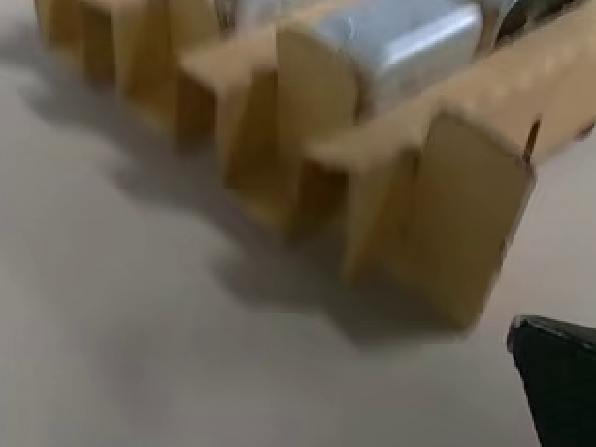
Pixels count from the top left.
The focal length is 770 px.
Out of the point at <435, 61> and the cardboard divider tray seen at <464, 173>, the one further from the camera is the point at <435, 61>.
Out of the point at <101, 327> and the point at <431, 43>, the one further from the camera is the point at <431, 43>.
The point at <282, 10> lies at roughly 20.5 cm from the camera.
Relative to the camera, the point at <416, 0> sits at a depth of 19.3 cm.
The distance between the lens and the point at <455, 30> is 18.8 cm.
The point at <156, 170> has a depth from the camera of 20.0 cm.
